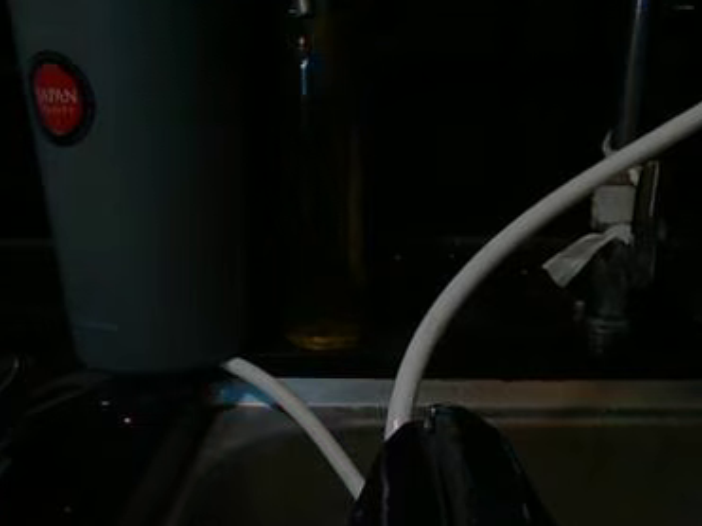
Q1. depth of the surface at (180, 63)
Answer in meters. Return JSON.
A1. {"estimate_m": 0.408}

Q2. Can you tell how far the surface at (163, 61) is from the camera in meters? Return JSON.
A2. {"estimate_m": 0.404}

Q3. how far between the surface at (180, 63) and the surface at (224, 286)
Answer in meters. Return JSON.
A3. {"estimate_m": 0.128}

Q4. Check: the surface at (212, 298) nearer than 1 m to camera? Return JSON.
A4. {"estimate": true}

